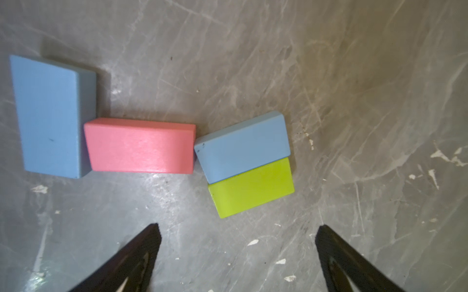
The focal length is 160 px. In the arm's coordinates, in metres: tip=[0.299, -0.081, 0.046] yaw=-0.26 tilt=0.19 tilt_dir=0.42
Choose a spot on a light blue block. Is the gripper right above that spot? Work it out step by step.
Light blue block: at (243, 146)
Going straight down, the gripper lands at: (229, 200)
Gap right in the image: about 0.010 m
Gap up in the image: about 0.040 m
Image right, in the arm's axes = (cos(yaw), sin(yaw)) = (cos(-0.26), sin(-0.26)) = (0.966, -0.257)
Image up, in the arm's axes = (-sin(yaw), cos(yaw)) = (0.257, 0.966)
Move = gap right * image right + gap up * image up = 0.010 * (0.966, -0.257) + 0.040 * (0.257, 0.966) = (0.020, 0.036) m
Goal = tip + move = (0.299, -0.081) + (0.020, 0.036) = (0.319, -0.045) m
Distance to move = sqrt(0.020^2 + 0.036^2) = 0.041 m
Lined up (within 0.02 m)? 0.041 >= 0.02, so no
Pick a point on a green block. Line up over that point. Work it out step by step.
Green block: at (253, 192)
Going straight down, the gripper lands at: (229, 200)
Gap right in the image: about 0.018 m
Gap up in the image: about 0.005 m
Image right, in the arm's axes = (cos(yaw), sin(yaw)) = (cos(-0.26), sin(-0.26)) = (0.966, -0.257)
Image up, in the arm's axes = (-sin(yaw), cos(yaw)) = (0.257, 0.966)
Move = gap right * image right + gap up * image up = 0.018 * (0.966, -0.257) + 0.005 * (0.257, 0.966) = (0.019, 0.000) m
Goal = tip + move = (0.299, -0.081) + (0.019, 0.000) = (0.318, -0.081) m
Distance to move = sqrt(0.019^2 + 0.000^2) = 0.019 m
Lined up before the move (within 0.02 m)? 0.019 < 0.02, so yes
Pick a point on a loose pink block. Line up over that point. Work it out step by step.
Loose pink block: at (139, 146)
Going straight down, the gripper lands at: (229, 200)
Gap right in the image: about -0.055 m
Gap up in the image: about 0.043 m
Image right, in the arm's axes = (cos(yaw), sin(yaw)) = (cos(-0.26), sin(-0.26)) = (0.966, -0.257)
Image up, in the arm's axes = (-sin(yaw), cos(yaw)) = (0.257, 0.966)
Move = gap right * image right + gap up * image up = -0.055 * (0.966, -0.257) + 0.043 * (0.257, 0.966) = (-0.042, 0.056) m
Goal = tip + move = (0.299, -0.081) + (-0.042, 0.056) = (0.257, -0.025) m
Distance to move = sqrt((-0.042)^2 + 0.056^2) = 0.070 m
Lined up before the move (within 0.02 m)? 0.070 >= 0.02, so no
